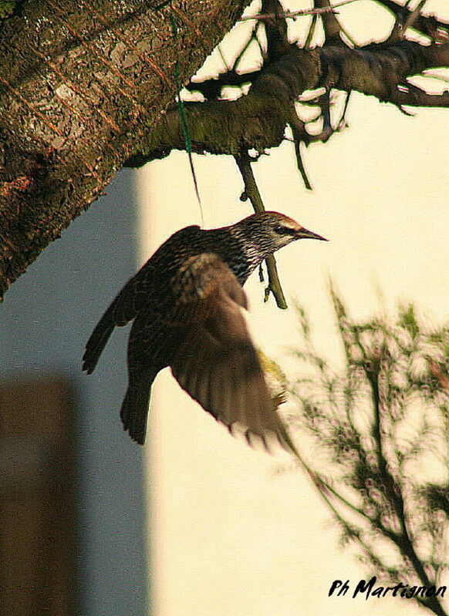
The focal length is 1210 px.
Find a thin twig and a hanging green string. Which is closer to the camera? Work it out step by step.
Thin twig: at (261, 207), depth ≈ 85.1 cm
Hanging green string: at (183, 118), depth ≈ 74.3 cm
Compare the depths: 74.3 < 85.1
Closer: hanging green string
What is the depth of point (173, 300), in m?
0.782
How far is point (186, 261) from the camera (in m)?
0.780
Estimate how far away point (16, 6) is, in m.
0.684
